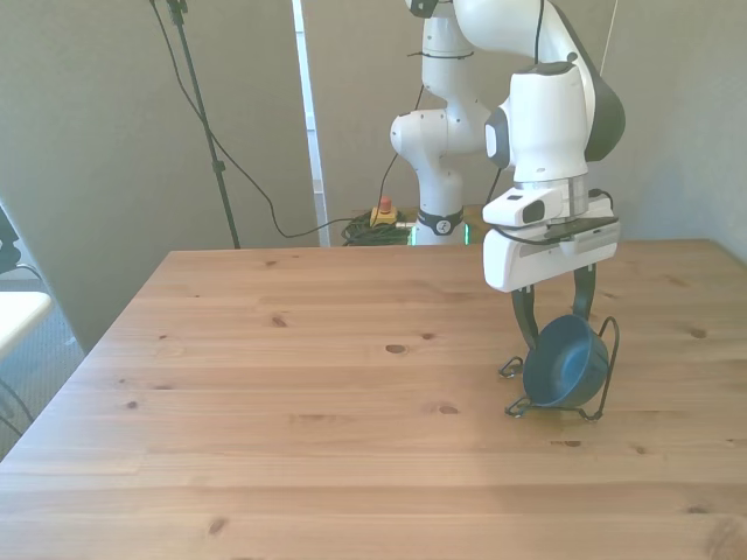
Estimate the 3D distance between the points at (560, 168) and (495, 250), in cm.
11.8
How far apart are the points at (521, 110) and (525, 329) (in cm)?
27.5
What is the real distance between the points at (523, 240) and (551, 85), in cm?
17.5
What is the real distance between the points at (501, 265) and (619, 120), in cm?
25.5
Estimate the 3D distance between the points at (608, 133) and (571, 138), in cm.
11.4
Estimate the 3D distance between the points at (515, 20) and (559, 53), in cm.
8.0
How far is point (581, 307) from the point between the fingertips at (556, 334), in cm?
5.1
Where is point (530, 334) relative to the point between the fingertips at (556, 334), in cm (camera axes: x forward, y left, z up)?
-2.9, 4.5, 0.3
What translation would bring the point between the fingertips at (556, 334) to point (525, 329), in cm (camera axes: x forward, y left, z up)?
-2.4, 5.0, 0.9
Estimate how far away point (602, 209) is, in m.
0.60
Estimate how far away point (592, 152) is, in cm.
61.5
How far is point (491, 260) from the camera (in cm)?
56.0
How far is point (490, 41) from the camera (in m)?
0.70
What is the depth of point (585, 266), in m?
0.61
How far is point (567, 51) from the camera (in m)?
0.64
